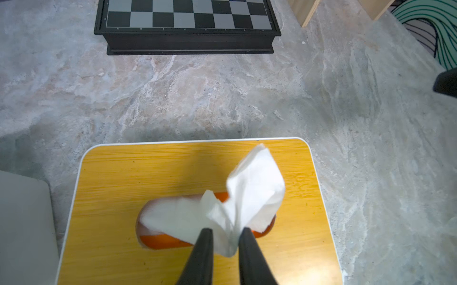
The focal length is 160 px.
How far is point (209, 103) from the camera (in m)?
0.274
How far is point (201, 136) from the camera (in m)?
0.253
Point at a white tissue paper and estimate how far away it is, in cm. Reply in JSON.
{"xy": [251, 198], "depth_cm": 9.2}
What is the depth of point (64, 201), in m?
0.205
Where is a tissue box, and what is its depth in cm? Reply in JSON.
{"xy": [127, 174], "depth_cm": 13.4}
